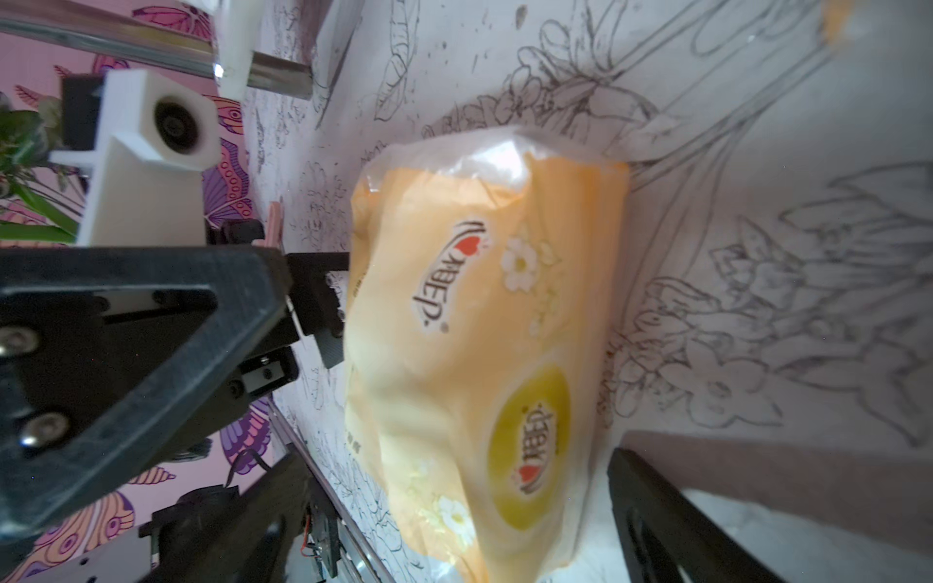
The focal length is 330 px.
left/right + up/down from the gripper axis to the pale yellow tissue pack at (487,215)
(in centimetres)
right: 0.6 centimetres, up: 6.8 centimetres

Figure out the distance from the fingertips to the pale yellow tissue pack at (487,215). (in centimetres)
6.9 centimetres

